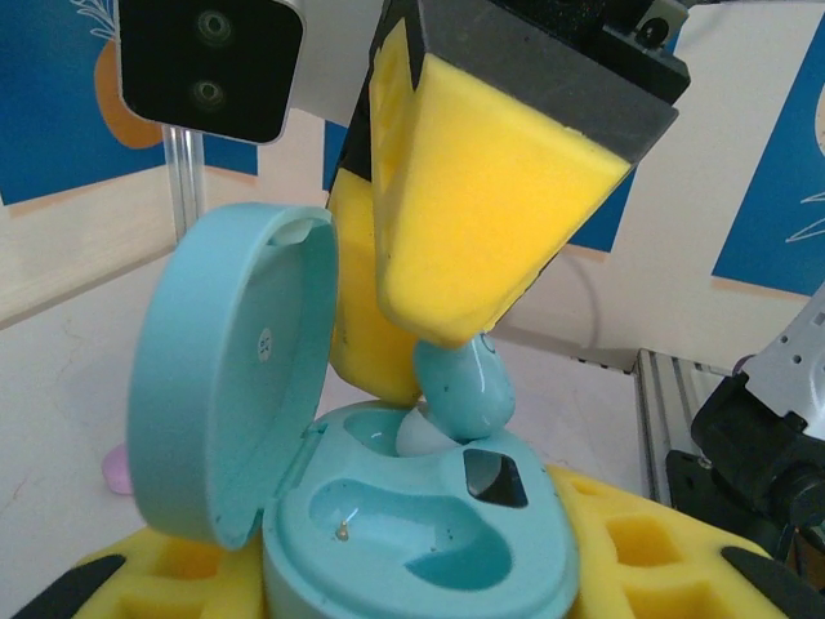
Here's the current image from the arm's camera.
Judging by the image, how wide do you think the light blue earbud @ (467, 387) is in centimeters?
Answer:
1.3 centimeters
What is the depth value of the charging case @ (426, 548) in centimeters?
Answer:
6.4 centimeters
